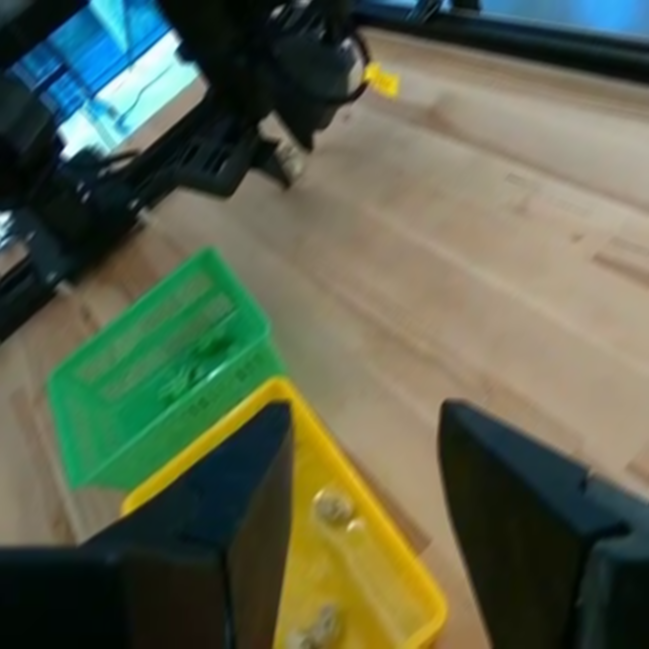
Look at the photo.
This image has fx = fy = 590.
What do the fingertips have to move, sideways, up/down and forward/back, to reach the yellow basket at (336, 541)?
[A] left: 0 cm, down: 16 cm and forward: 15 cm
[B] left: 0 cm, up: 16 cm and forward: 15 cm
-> A
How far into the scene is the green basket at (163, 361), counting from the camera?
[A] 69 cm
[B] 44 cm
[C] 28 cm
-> B
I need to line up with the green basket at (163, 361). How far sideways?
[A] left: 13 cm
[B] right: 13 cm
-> A
